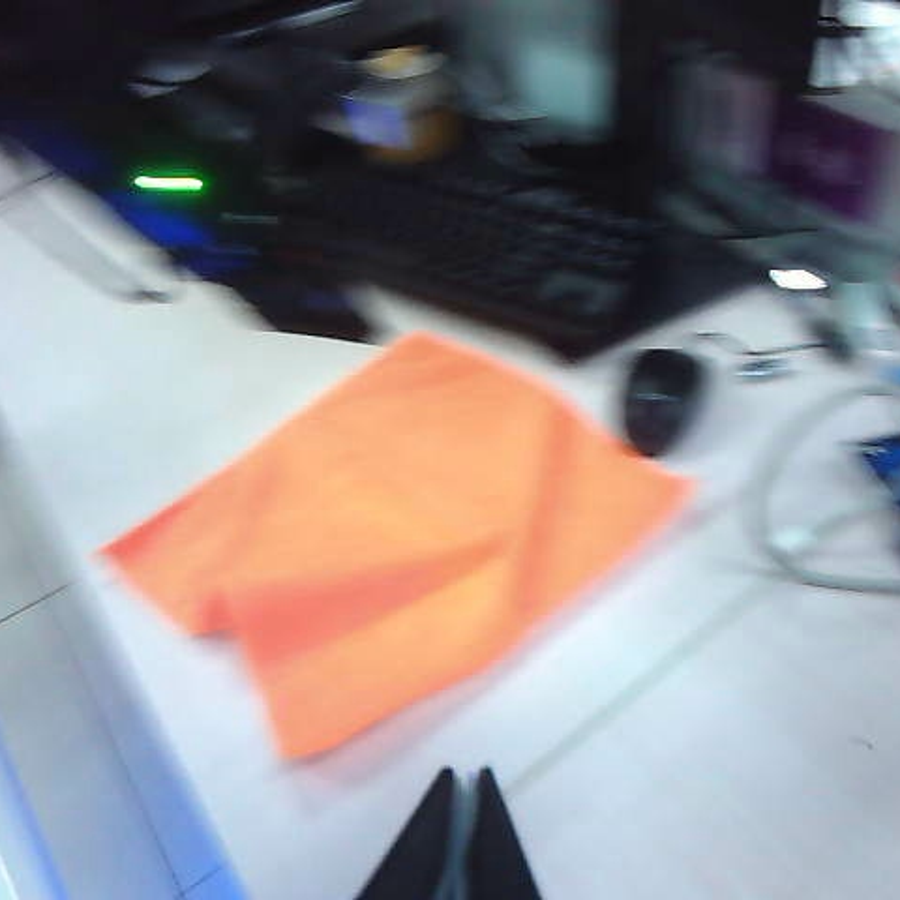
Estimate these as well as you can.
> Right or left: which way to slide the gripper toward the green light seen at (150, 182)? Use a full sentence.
Relative to the gripper, the green light seen at (150, 182) is on the left.
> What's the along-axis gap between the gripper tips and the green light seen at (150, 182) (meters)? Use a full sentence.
Only counting the approach direction, the green light seen at (150, 182) is forward of the fingertip plane by 0.283 meters.
